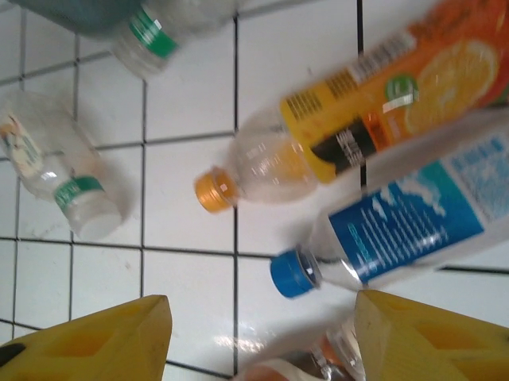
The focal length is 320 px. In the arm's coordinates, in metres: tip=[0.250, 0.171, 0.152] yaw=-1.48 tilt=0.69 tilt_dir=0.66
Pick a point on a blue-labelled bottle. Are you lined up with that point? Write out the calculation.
Blue-labelled bottle: pixel (444, 212)
Going straight down, the gripper lands at: (328, 269)
Offset right in the picture ≈ 0.059 m
Offset up in the picture ≈ 0.029 m
Picture right, in the arm's axes = (cos(yaw), sin(yaw)) = (cos(-1.48), sin(-1.48)) = (0.091, -0.996)
Picture up, in the arm's axes = (-sin(yaw), cos(yaw)) = (0.996, 0.091)
Move = offset right × picture right + offset up × picture up = 0.059 × (0.091, -0.996) + 0.029 × (0.996, 0.091) = (0.034, -0.056) m
Target = tip + move = (0.250, 0.171) + (0.034, -0.056) = (0.284, 0.115) m
Length of the move = √(0.034² + (-0.056)²) = 0.066 m
Lined up (within 0.02 m)? 0.066 ≥ 0.02, so no
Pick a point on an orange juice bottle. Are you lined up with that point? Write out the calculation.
Orange juice bottle: pixel (442, 67)
Going straight down, the gripper lands at: (328, 269)
Offset right in the picture ≈ 0.063 m
Offset up in the picture ≈ 0.099 m
Picture right, in the arm's axes = (cos(yaw), sin(yaw)) = (cos(-1.48), sin(-1.48)) = (0.091, -0.996)
Picture up, in the arm's axes = (-sin(yaw), cos(yaw)) = (0.996, 0.091)
Move = offset right × picture right + offset up × picture up = 0.063 × (0.091, -0.996) + 0.099 × (0.996, 0.091) = (0.104, -0.054) m
Target = tip + move = (0.250, 0.171) + (0.104, -0.054) = (0.354, 0.117) m
Length of the move = √(0.104² + (-0.054)²) = 0.117 m
Lined up (within 0.02 m)? 0.117 ≥ 0.02, so no
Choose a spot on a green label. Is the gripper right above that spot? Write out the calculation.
Green label: pixel (147, 29)
Going straight down, the gripper lands at: (328, 269)
Offset right in the picture ≈ -0.131 m
Offset up in the picture ≈ 0.182 m
Picture right, in the arm's axes = (cos(yaw), sin(yaw)) = (cos(-1.48), sin(-1.48)) = (0.091, -0.996)
Picture up, in the arm's axes = (-sin(yaw), cos(yaw)) = (0.996, 0.091)
Move = offset right × picture right + offset up × picture up = -0.131 × (0.091, -0.996) + 0.182 × (0.996, 0.091) = (0.169, 0.147) m
Target = tip + move = (0.250, 0.171) + (0.169, 0.147) = (0.419, 0.318) m
Length of the move = √(0.169² + 0.147²) = 0.224 m
Lined up (within 0.02 m)? 0.224 ≥ 0.02, so no
